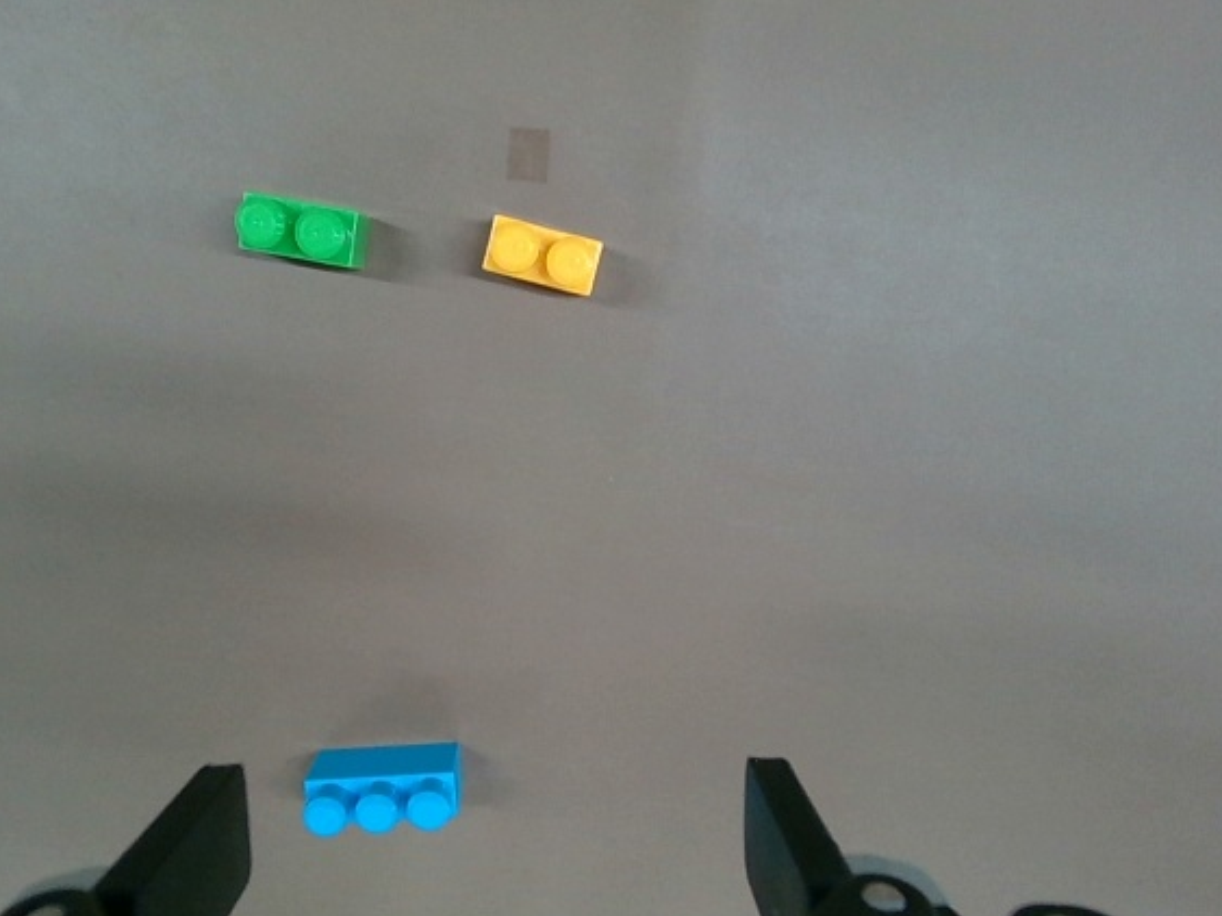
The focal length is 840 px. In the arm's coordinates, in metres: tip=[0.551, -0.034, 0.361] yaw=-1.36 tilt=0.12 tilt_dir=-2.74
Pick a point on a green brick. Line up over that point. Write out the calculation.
Green brick: pixel (278, 226)
Where the gripper would land: (523, 437)
Error right in the picture ~ -0.124 m
Error up in the picture ~ 0.126 m
Picture right, in the arm's axes = (cos(yaw), sin(yaw)) = (cos(-1.36), sin(-1.36)) = (0.209, -0.978)
Picture up, in the arm's axes = (-sin(yaw), cos(yaw)) = (0.978, 0.209)
Move = error right * picture right + error up * picture up = -0.124 * (0.209, -0.978) + 0.126 * (0.978, 0.209) = (0.097, 0.148) m
Target = tip + move = (0.551, -0.034) + (0.097, 0.148) = (0.648, 0.114) m
Distance to move = sqrt(0.097**2 + 0.148**2) = 0.177 m
Already lined up (within 0.02 m)? 0.177 >= 0.02, so no
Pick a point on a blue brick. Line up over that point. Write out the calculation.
Blue brick: pixel (376, 786)
Where the gripper would land: (523, 437)
Error right in the picture ~ -0.096 m
Error up in the picture ~ -0.211 m
Picture right, in the arm's axes = (cos(yaw), sin(yaw)) = (cos(-1.36), sin(-1.36)) = (0.209, -0.978)
Picture up, in the arm's axes = (-sin(yaw), cos(yaw)) = (0.978, 0.209)
Move = error right * picture right + error up * picture up = -0.096 * (0.209, -0.978) + (-0.211) * (0.978, 0.209) = (-0.226, 0.050) m
Target = tip + move = (0.551, -0.034) + (-0.226, 0.050) = (0.325, 0.016) m
Distance to move = sqrt((-0.226)**2 + 0.050**2) = 0.231 m
Already lined up (within 0.02 m)? 0.231 >= 0.02, so no
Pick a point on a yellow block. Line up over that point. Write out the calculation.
Yellow block: pixel (526, 252)
Where the gripper would land: (523, 437)
Error right in the picture ~ 0.006 m
Error up in the picture ~ 0.109 m
Picture right, in the arm's axes = (cos(yaw), sin(yaw)) = (cos(-1.36), sin(-1.36)) = (0.209, -0.978)
Picture up, in the arm's axes = (-sin(yaw), cos(yaw)) = (0.978, 0.209)
Move = error right * picture right + error up * picture up = 0.006 * (0.209, -0.978) + 0.109 * (0.978, 0.209) = (0.108, 0.017) m
Target = tip + move = (0.551, -0.034) + (0.108, 0.017) = (0.659, -0.017) m
Distance to move = sqrt(0.108**2 + 0.017**2) = 0.109 m
Already lined up (within 0.02 m)? 0.109 >= 0.02, so no
